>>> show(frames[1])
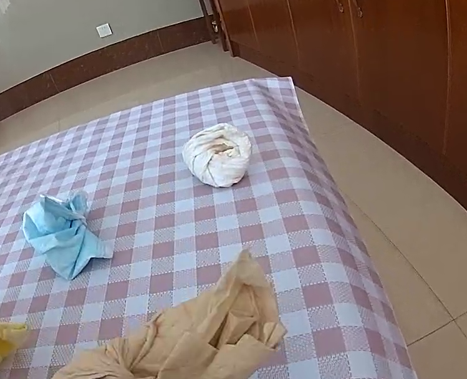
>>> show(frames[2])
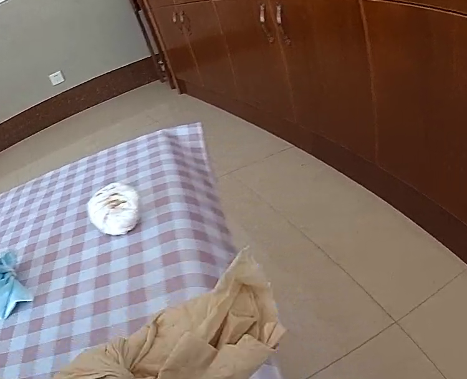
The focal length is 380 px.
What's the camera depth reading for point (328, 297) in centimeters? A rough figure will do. Close to 80 cm.
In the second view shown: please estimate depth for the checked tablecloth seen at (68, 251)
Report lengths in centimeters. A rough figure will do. 33 cm or so.
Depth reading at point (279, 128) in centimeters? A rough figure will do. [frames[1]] Around 35 cm.
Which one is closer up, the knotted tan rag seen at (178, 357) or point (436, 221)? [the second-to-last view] The knotted tan rag seen at (178, 357) is closer.
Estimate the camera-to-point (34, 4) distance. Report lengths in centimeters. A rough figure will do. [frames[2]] 211 cm from the camera.
